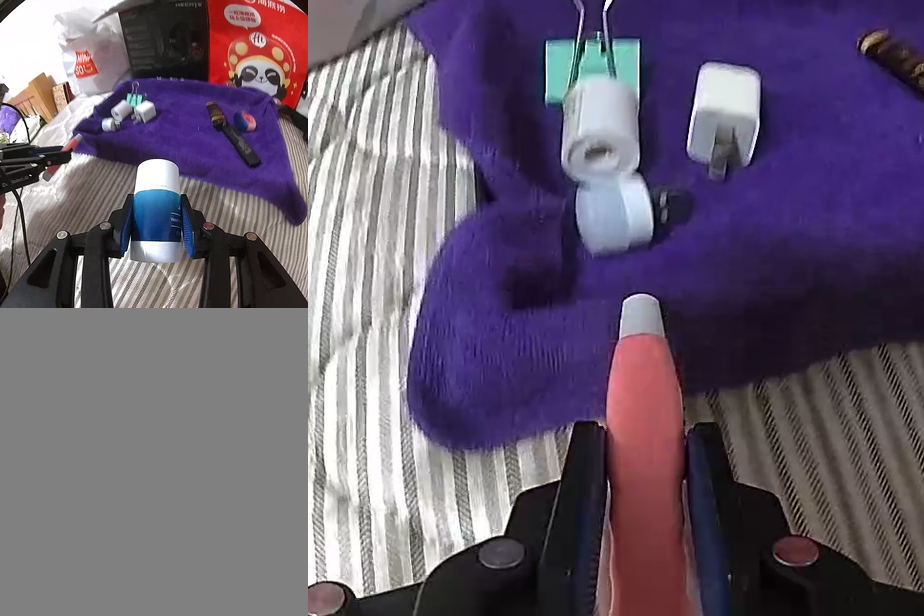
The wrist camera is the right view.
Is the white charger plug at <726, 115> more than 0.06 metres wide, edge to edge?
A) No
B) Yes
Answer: A
